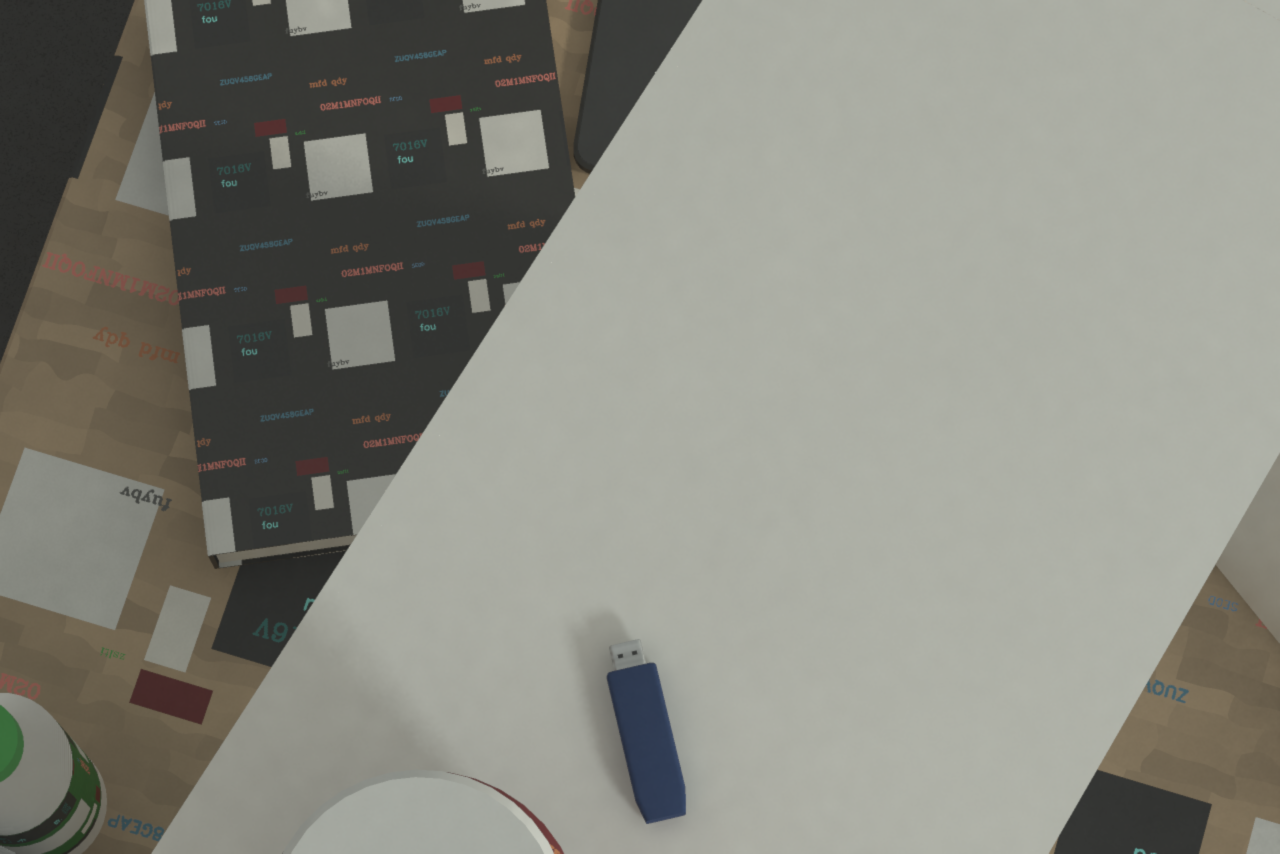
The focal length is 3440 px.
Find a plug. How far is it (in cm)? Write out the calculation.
Position in the image: (646, 734)
Edge pixels: (624, 642), (666, 819)
Apparent span = √((666 - 624)² + (819 - 642)²) = 182 px
Actual span ≈ 4.6 cm
Depth = focal length · actual span / apparent span = 3440 · 4.6 / 182 = 86.9 cm
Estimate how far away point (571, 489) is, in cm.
88.4
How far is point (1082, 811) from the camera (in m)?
1.352
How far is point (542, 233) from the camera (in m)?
1.389
